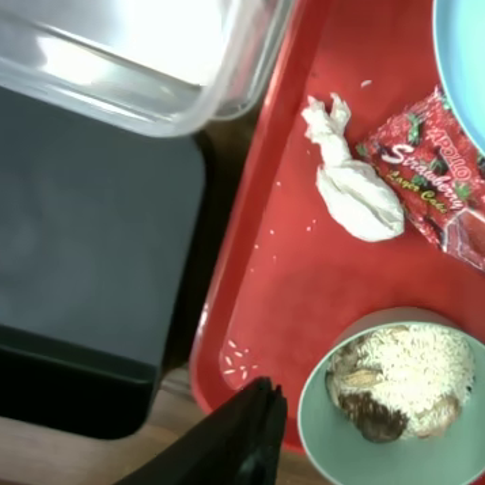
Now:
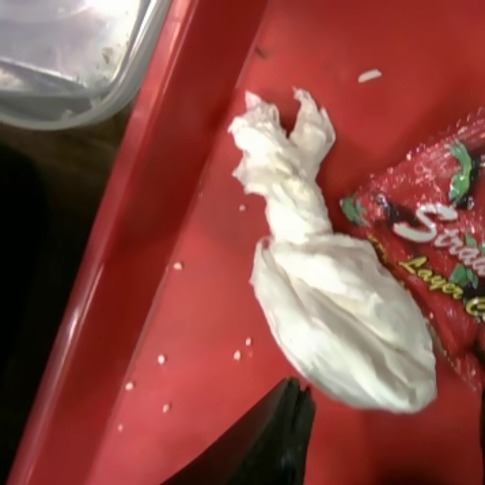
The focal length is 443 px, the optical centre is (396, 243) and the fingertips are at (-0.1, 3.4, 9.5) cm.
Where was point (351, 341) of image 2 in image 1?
[363, 207]
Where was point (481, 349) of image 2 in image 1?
[431, 218]
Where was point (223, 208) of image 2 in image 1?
[298, 153]
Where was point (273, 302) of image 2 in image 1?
[327, 191]
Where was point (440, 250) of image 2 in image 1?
[406, 167]
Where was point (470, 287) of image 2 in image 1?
[423, 185]
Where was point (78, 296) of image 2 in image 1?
[239, 197]
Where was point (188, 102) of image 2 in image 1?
[281, 103]
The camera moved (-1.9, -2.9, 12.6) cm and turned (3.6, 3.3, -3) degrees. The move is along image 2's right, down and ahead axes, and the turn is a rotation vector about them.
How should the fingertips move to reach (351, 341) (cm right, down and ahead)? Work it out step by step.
Match in image 1: (363, 207)
Lens distortion: small
With the camera's turn undone = (363, 207) rotated by (-3.6, -3.3, 3) degrees = (339, 232)
Parallax in y = 232 - 341 = -109 px
Pixels from centre = 232 - 243 = -11 px
Depth = (focal length * move down - pixels from centre * move ahead) / parallax = (443 * (-2.9) - (-11) * 12.6) / (-109) = (-1284.7 - (-138.6)) / (-109) = -1146.1 / (-109) = 10.5 cm
Right of the camera = (x - centre x) * depth / focal length = (351 - 396) * 10.5 / 443 = -1.1 cm
Down from the camera = (y - centre y) * depth / focal length = (341 - 243) * 10.5 / 443 = 2.3 cm
Offset = (right, down, depth) - fingertips = (-1.1, 2.3, 10.5) - (-0.1, 3.4, 9.5) = (-1.0, -1.1, 1.0) cm
Between the fingers? maybe
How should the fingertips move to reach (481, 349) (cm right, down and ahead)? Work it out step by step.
Match in image 1: (431, 218)
Lens distortion: small
With the camera's turn undone = (431, 218) rotated by (-3.6, -3.3, 3) degrees = (406, 247)
Parallax in y = 247 - 349 = -102 px
Pixels from centre = 247 - 243 = 4 px
Depth = (focal length * move down - pixels from centre * move ahead) / parallax = (443 * (-2.9) - 4 * 12.6) / (-102) = (-1284.7 - 50.4) / (-102) = -1335.1 / (-102) = 13.1 cm
Right of the camera = (x - centre x) * depth / focal length = (481 - 396) * 13.1 / 443 = 2.5 cm
Down from the camera = (y - centre y) * depth / focal length = (349 - 243) * 13.1 / 443 = 3.1 cm
Offset = (right, down, depth) - fingertips = (2.5, 3.1, 13.1) - (-0.1, 3.4, 9.5) = (2.6, -0.3, 3.6) cm
Between the fingers? no
